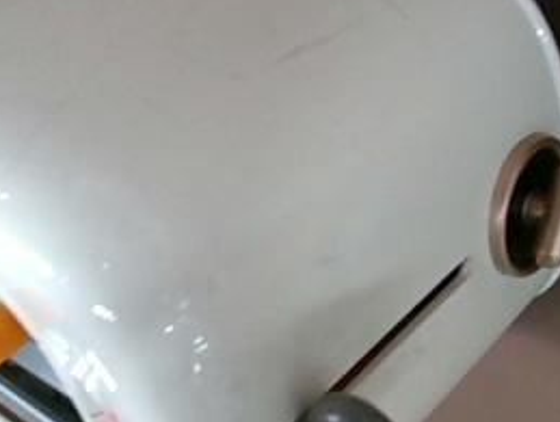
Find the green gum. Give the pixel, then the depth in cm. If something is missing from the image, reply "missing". missing
Give a pixel on the copper dial, and its distance along the optical axis in cm. If something is missing from the image, reply "missing". 539,204, 22.2 centimetres
